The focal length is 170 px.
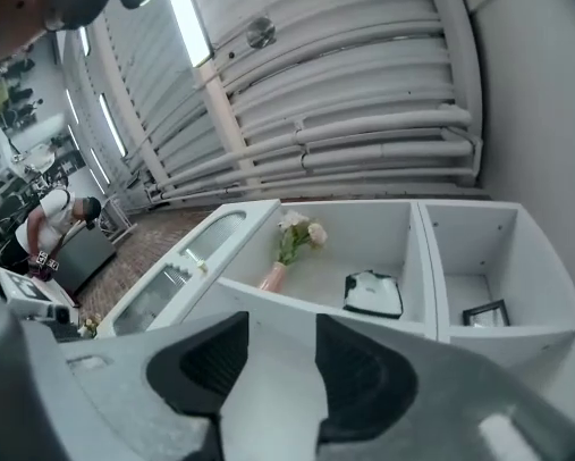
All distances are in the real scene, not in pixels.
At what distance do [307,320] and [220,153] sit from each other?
215.1 cm

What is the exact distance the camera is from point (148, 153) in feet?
7.84

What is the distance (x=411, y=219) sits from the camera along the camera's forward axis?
382mm

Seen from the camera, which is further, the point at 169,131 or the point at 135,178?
the point at 135,178

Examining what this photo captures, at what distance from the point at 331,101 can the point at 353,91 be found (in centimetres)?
18.1

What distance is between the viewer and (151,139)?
2291 millimetres

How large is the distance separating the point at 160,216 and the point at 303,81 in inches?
110.65

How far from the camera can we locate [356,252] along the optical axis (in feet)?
1.78

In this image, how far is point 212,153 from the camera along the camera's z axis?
6.464ft

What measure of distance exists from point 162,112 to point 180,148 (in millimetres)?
597

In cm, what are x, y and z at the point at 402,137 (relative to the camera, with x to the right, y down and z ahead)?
(74.1, -59.0, 90.3)

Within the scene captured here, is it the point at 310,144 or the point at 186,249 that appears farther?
the point at 310,144

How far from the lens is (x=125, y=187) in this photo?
3344 mm

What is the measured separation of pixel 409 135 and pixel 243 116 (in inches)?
58.24

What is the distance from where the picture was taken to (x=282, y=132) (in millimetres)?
1447

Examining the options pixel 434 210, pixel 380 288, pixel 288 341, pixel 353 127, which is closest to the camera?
pixel 380 288

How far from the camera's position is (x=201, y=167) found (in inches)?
62.66

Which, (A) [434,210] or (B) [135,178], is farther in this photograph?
(B) [135,178]

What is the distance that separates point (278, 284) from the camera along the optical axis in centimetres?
44.4

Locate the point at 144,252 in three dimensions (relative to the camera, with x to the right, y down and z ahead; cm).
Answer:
(-150.6, 24.4, 148.5)

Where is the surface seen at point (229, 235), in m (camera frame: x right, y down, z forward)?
(-0.171, 0.016, 0.490)

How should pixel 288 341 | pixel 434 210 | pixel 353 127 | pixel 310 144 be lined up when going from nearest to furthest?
pixel 434 210, pixel 288 341, pixel 353 127, pixel 310 144

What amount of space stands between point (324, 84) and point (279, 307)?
1493mm
